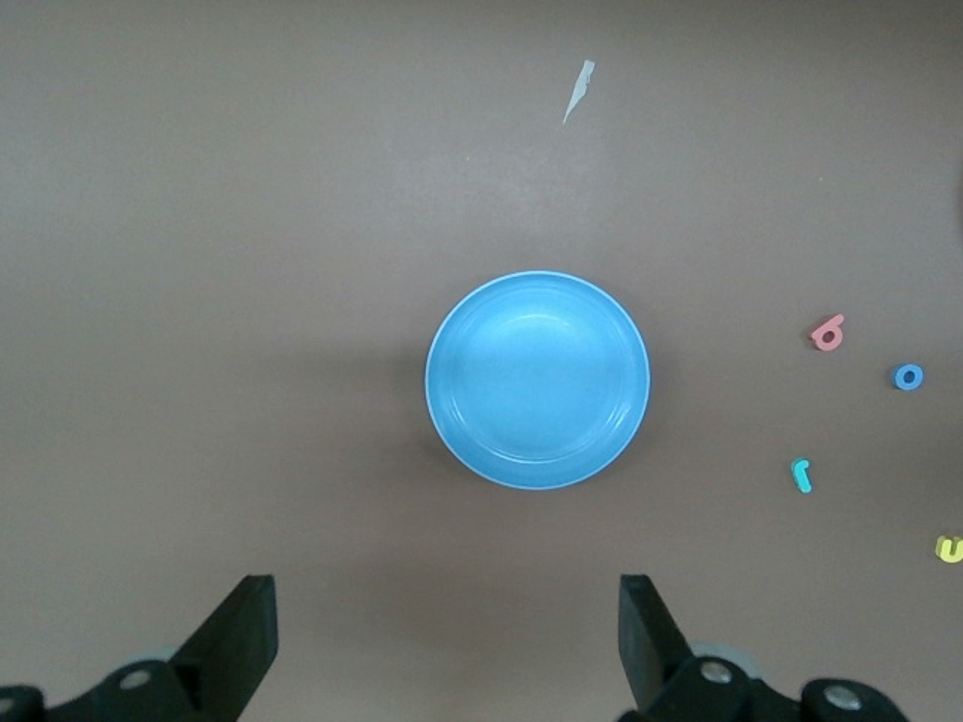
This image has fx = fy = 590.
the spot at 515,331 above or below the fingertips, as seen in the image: above
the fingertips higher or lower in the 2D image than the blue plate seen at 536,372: lower
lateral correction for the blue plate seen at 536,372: right
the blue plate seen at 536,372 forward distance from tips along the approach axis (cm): 36.9
